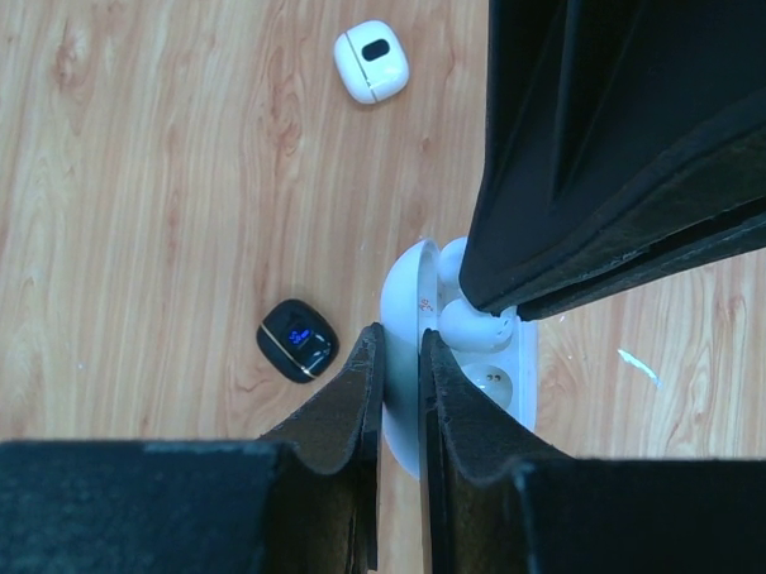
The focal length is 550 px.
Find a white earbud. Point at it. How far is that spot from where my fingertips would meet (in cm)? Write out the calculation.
Where the fingertips would meet: pixel (404, 340), depth ≈ 14.9 cm
White earbud: pixel (476, 333), depth ≈ 14.8 cm
Forward = object depth − fingertip depth = 14.8 − 14.9 = -0.1 cm
Right of the fingertips ≈ 1.9 cm
Down from the fingertips ≈ -0.2 cm
Total distance = √(forward² + right² + down²) = √((-0.1)² + 1.9² + (-0.2)²) = 1.9 cm
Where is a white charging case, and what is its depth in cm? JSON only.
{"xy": [420, 290], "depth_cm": 14.3}
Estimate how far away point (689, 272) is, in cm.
34.2
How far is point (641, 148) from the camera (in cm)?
7.6
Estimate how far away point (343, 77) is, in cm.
37.0
